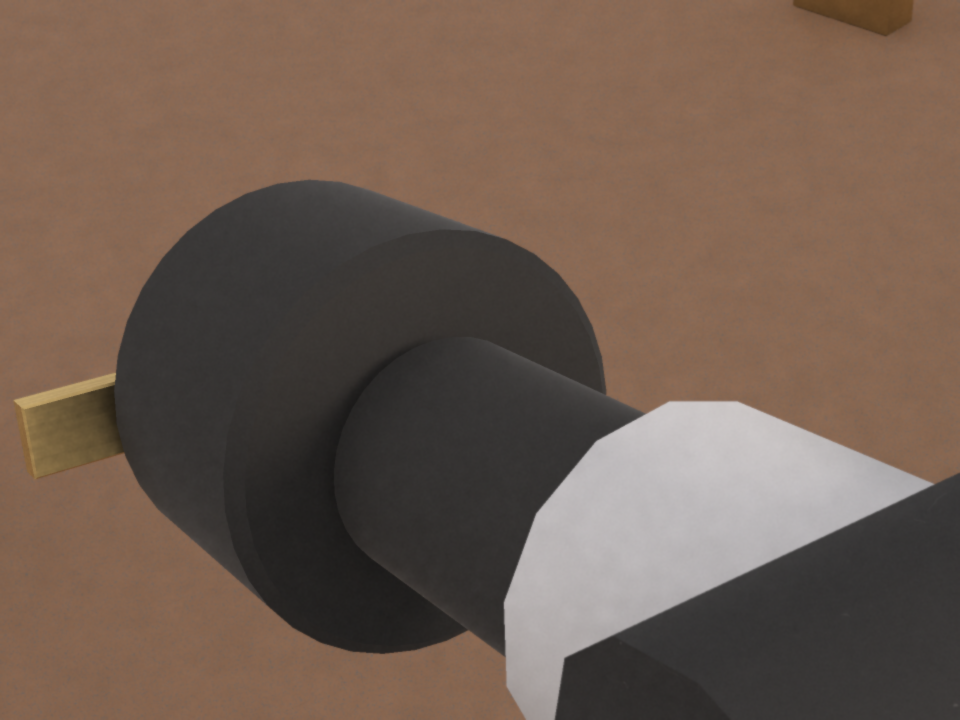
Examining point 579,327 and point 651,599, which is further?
point 579,327

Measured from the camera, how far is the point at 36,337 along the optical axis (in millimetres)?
2407

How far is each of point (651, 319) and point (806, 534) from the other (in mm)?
2143

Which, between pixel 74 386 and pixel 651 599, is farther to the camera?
pixel 74 386

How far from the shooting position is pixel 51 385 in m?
2.308

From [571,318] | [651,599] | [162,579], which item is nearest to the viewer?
[651,599]

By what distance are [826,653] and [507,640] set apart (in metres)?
0.078

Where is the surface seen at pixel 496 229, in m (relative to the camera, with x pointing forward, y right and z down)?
(2.557, 0.026, -0.205)

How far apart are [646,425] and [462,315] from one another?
0.243 ft

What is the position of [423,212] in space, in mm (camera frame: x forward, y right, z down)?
(319, -11, -29)

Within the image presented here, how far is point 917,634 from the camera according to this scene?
6.57 inches

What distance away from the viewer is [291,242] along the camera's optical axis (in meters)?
0.306

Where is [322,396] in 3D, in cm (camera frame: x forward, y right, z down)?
(29.2, -2.8, 0.7)

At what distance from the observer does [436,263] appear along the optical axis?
29.8 centimetres

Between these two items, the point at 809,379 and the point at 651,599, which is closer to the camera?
the point at 651,599

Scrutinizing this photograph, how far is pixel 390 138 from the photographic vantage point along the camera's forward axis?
2815 mm

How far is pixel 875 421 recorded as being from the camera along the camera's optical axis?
2.120 m

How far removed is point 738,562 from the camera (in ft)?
0.676

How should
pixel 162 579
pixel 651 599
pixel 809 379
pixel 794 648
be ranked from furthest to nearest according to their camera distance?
pixel 809 379 > pixel 162 579 > pixel 651 599 > pixel 794 648

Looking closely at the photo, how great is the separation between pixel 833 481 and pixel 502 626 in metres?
0.063

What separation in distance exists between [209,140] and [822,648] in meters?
2.767

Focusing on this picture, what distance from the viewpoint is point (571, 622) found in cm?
22.3

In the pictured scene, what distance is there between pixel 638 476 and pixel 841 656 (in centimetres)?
6.5
